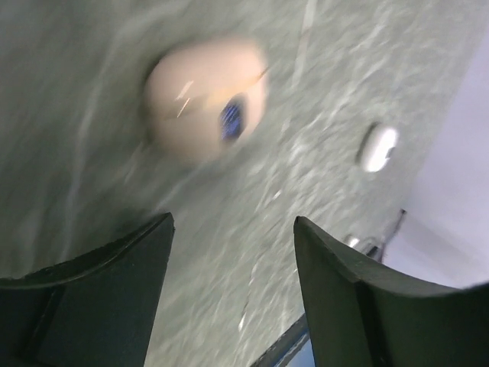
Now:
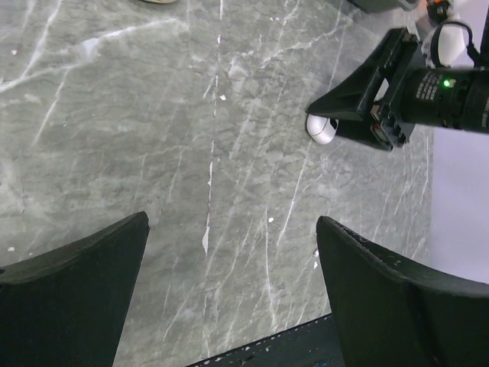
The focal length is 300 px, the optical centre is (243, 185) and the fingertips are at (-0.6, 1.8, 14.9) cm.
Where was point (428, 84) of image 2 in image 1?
out of view
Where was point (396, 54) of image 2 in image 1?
out of view
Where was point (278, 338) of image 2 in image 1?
[283, 337]
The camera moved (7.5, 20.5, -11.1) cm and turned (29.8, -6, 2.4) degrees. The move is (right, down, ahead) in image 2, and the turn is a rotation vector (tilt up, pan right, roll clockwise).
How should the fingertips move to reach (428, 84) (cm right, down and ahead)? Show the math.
Same point in image 1: out of view, so can't triangulate
Depth ≈ 28.1 cm
Right of the camera ≈ 17.5 cm
Down from the camera ≈ -9.6 cm
From the fingertips = (right, down, depth) - fingertips = (17.5, -9.6, 28.1) - (-0.6, 1.8, 14.9) = (18.1, -11.4, 13.2) cm
If I closed now, would that point be between the fingertips? no
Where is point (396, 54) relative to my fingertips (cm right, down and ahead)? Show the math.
Same point in image 1: out of view, so can't triangulate
Depth ≈ 30.1 cm
Right of the camera ≈ 15.5 cm
Down from the camera ≈ -13.3 cm
From the fingertips = (right, down, depth) - fingertips = (15.5, -13.3, 30.1) - (-0.6, 1.8, 14.9) = (16.1, -15.1, 15.2) cm
If I closed now, would that point be between the fingertips? no
